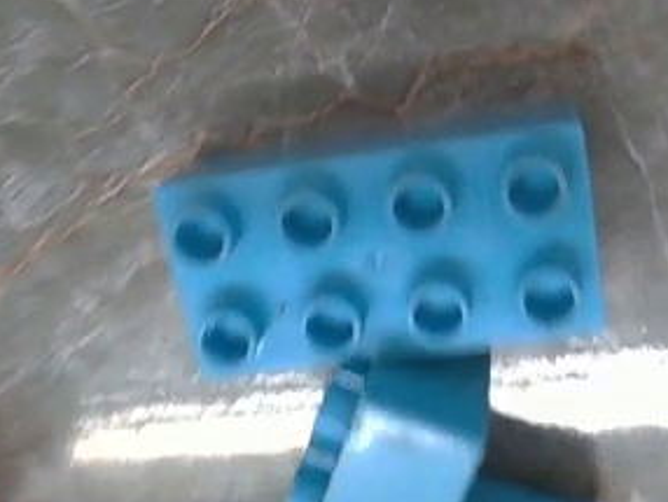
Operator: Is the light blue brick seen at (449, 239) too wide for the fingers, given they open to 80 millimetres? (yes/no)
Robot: no
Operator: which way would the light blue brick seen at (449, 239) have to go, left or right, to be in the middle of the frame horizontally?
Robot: left
